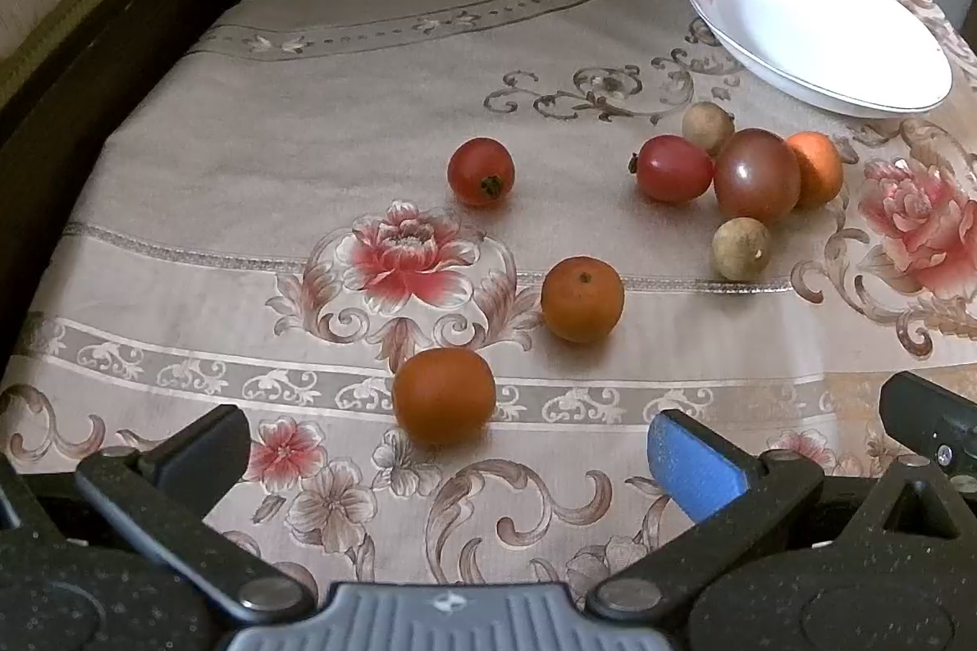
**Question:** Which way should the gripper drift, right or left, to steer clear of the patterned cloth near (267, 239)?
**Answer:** Right

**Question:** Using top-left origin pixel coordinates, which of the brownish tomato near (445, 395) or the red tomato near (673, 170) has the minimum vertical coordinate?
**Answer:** The red tomato

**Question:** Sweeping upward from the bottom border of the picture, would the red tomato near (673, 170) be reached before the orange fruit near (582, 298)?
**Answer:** No

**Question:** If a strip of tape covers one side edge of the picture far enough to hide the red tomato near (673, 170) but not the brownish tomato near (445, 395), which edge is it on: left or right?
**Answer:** Right

